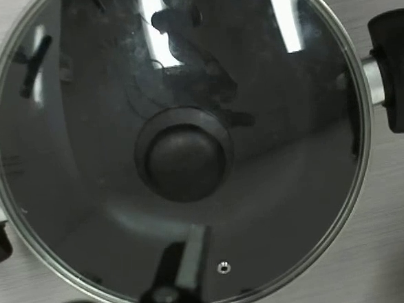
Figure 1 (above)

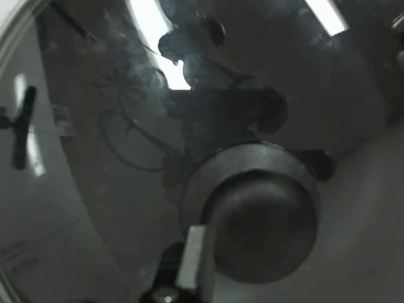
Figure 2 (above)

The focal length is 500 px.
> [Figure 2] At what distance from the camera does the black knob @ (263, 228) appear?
The z-distance from the camera to the black knob @ (263, 228) is 18.2 cm.
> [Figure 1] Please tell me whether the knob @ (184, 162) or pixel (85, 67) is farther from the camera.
Of the knob @ (184, 162) and pixel (85, 67), the more distant from the viewpoint is pixel (85, 67).
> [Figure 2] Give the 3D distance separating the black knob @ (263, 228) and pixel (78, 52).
Measured in 3D, the distance from the black knob @ (263, 228) to pixel (78, 52) is 11.4 cm.
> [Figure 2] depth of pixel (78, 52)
From the lens, pixel (78, 52) is about 23.0 cm away.
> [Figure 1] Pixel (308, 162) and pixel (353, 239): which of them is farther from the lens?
Comparing pixel (308, 162) with pixel (353, 239), the object at greater depth is pixel (353, 239).
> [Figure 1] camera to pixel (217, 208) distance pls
The depth of pixel (217, 208) is 34.5 cm.
